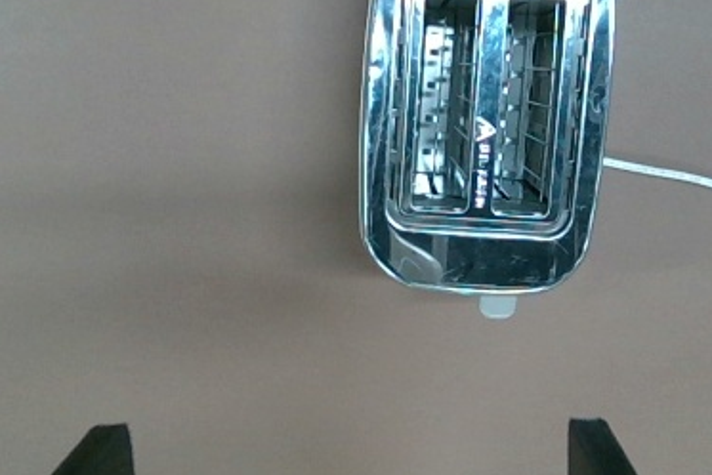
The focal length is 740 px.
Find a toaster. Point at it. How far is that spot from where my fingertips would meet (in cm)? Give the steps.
Where the fingertips would meet: at (351, 433), depth ≈ 16.4 cm
Toaster: at (485, 81), depth ≈ 46.0 cm
Forward = object depth − fingertip depth = 46.0 − 16.4 = 29.6 cm
Right of the fingertips ≈ 6.4 cm
Down from the fingertips ≈ -11.2 cm
Distance = √(forward² + right² + down²) = √(29.6² + 6.4² + (-11.2)²) = 32.3 cm
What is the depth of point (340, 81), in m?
0.64
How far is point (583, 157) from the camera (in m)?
0.47
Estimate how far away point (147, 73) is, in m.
0.64
